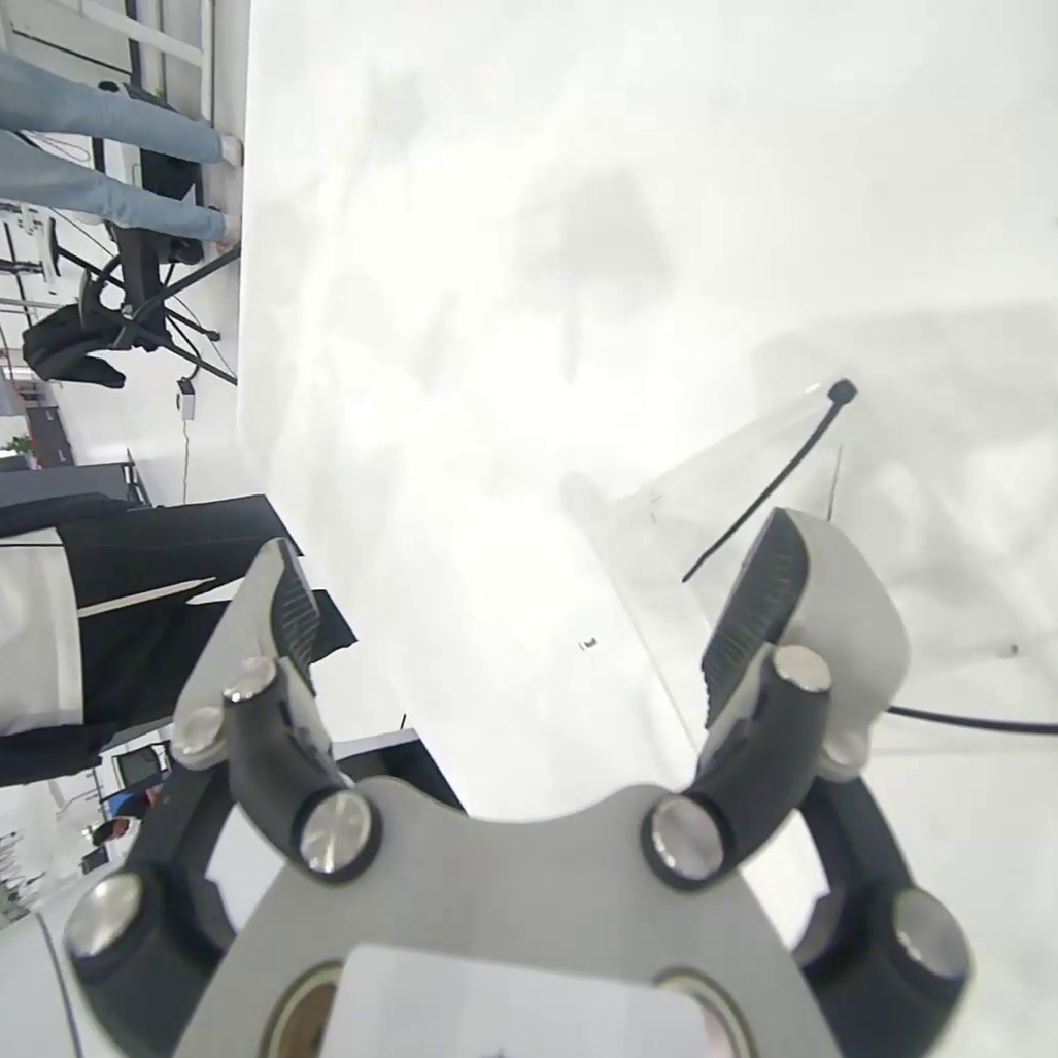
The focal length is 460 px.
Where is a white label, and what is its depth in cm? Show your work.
Location: (414, 1018)
Edges: (331, 1016), (702, 1016)
Apparent size = 702 - 331 = 371 px
Actual size: about 3.8 cm
Depth = focal length * actual size / apparent size = 460 * 3.8 / 371 = 4.7 cm
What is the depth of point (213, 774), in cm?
7.4
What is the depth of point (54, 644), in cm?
64.2
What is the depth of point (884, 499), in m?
0.14
